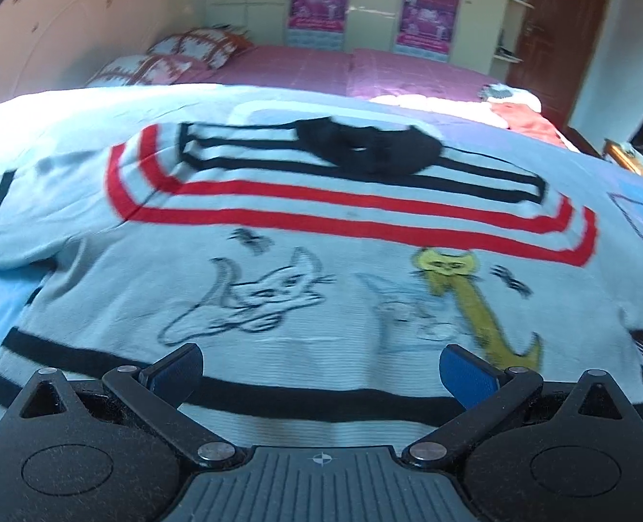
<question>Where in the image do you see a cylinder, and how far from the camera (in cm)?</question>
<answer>I can't tell, because I don't see any cylinder.</answer>
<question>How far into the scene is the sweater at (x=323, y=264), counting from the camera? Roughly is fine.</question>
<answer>About 24 cm</answer>
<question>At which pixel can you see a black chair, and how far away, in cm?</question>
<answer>This photo doesn't show any black chair.</answer>
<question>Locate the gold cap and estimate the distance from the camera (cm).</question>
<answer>The camera can't see the gold cap from here.</answer>
